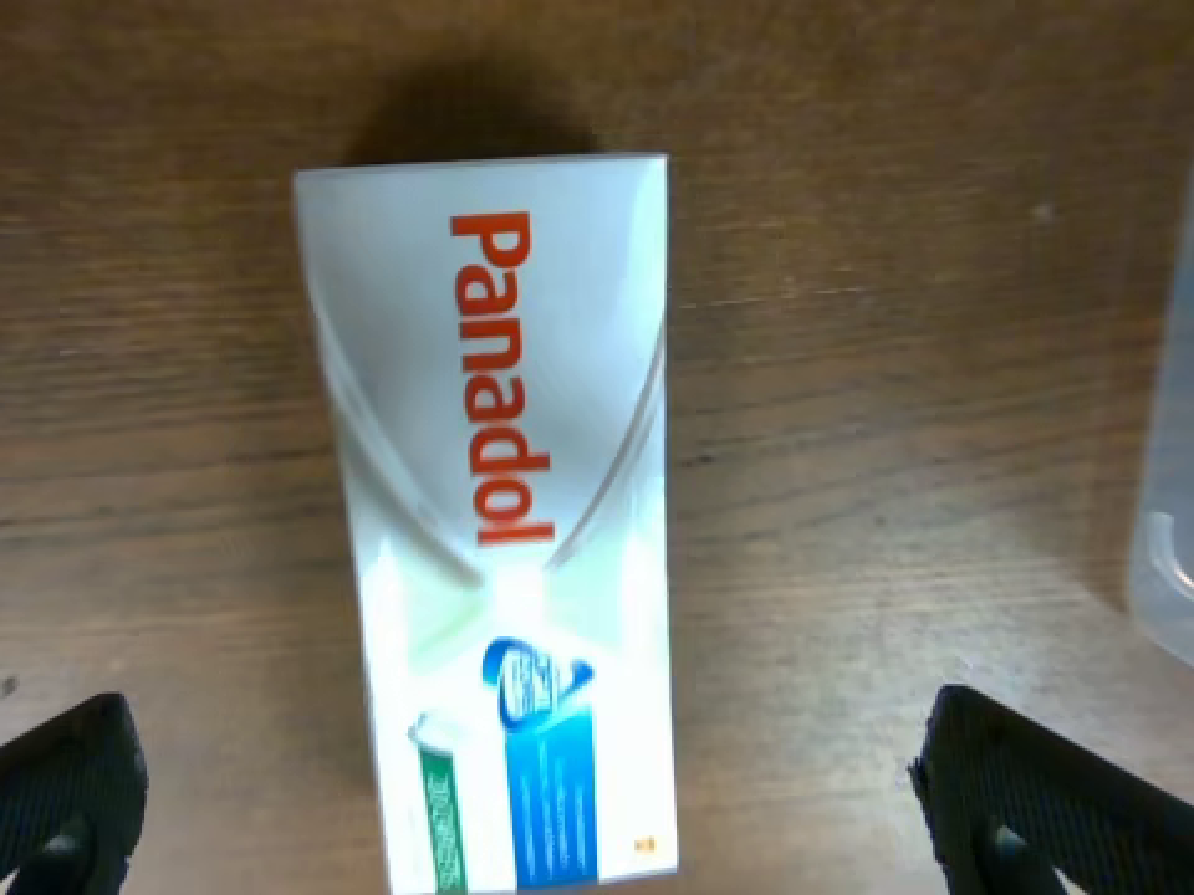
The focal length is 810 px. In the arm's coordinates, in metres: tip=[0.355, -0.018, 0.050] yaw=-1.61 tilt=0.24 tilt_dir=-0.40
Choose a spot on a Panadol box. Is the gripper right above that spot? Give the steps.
Panadol box: at (498, 498)
Going straight down, the gripper lands at: (516, 623)
Gap right in the picture ≈ -0.003 m
Gap up in the picture ≈ 0.021 m
Picture right, in the arm's axes = (cos(yaw), sin(yaw)) = (cos(-1.61), sin(-1.61)) = (-0.039, -0.999)
Picture up, in the arm's axes = (-sin(yaw), cos(yaw)) = (0.999, -0.039)
Move = gap right × picture right + gap up × picture up = -0.003 × (-0.039, -0.999) + 0.021 × (0.999, -0.039) = (0.021, 0.002) m
New position = tip + move = (0.355, -0.018) + (0.021, 0.002) = (0.376, -0.016) m
Distance to move = √(0.021² + 0.002²) = 0.021 m
Lined up (within 0.02 m)? 0.021 ≥ 0.02, so no
